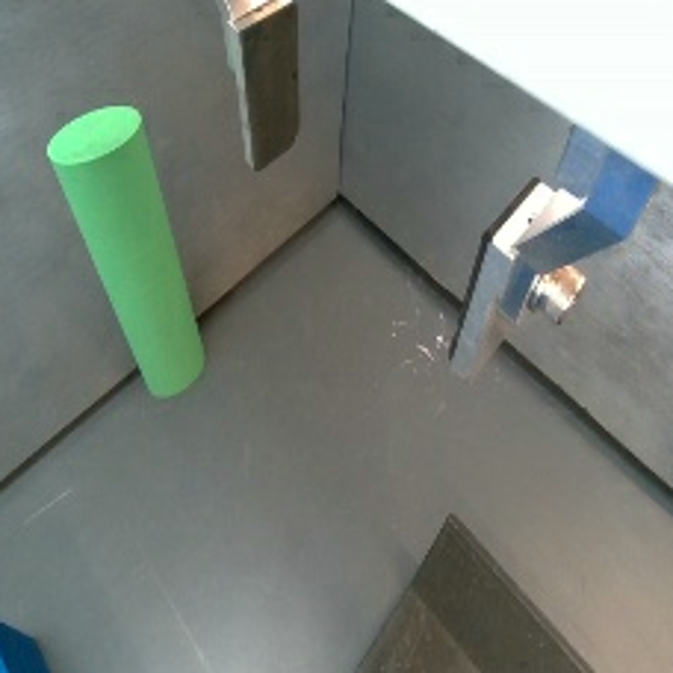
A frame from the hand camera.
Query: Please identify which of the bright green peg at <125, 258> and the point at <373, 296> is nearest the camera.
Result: The bright green peg at <125, 258>.
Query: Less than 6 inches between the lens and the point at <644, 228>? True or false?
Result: False.
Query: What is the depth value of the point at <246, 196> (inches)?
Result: ~14.3 inches.
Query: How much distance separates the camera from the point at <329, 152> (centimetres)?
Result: ~40.0 centimetres.
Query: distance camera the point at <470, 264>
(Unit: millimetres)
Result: ~351 millimetres.
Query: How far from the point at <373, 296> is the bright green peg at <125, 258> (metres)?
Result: ~0.189 metres.
